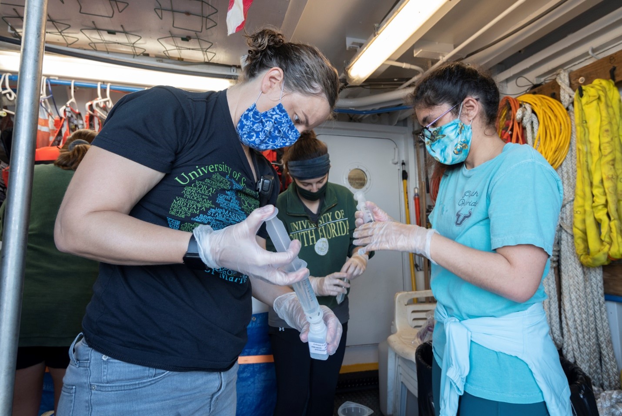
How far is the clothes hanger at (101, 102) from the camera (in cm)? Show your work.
Edges: (107, 83), (103, 120)
Physical size ≈ 26.7 cm
Apparent size = sqrt((107 - 103)^2 + (120 - 83)^2) = 37 px
Focal length ≈ 380 px
Depth = focal length * physical size / apparent size = 380 * 26.7 / 37 = 274.2 cm
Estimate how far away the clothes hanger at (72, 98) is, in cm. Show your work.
Edges: (73, 80), (76, 111)
Physical size ≈ 21.6 cm
Apparent size = sqrt((76 - 73)^2 + (111 - 80)^2) = 31 px
Depth = focal length * physical size / apparent size = 380 * 21.6 / 31 = 264.8 cm
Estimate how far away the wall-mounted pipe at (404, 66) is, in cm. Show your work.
Edges: (384, 61), (424, 70)
Physical size ≈ 29.9 cm
Apparent size = sqrt((424 - 384)^2 + (70 - 61)^2) = 41 px
Depth = focal length * physical size / apparent size = 380 * 29.9 / 41 = 277.1 cm
